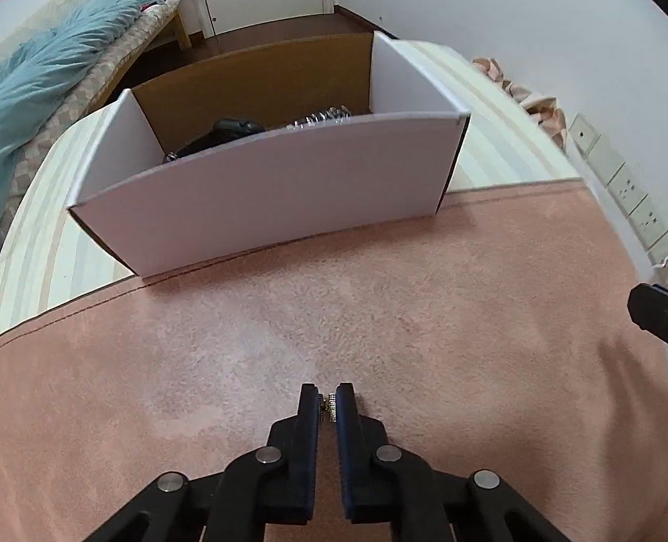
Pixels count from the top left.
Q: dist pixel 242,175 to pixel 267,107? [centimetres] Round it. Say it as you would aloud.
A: twelve centimetres
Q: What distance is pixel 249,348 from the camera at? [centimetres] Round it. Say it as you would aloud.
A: fourteen centimetres
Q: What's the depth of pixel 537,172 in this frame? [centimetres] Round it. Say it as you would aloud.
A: twenty centimetres
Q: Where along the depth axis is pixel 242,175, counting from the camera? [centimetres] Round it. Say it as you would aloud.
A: twelve centimetres
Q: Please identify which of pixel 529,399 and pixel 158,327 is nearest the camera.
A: pixel 529,399
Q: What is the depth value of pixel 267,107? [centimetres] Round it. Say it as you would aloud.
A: twenty-one centimetres
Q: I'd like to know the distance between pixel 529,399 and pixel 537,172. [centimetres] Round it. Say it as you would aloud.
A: seventeen centimetres
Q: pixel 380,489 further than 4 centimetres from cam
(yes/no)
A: yes
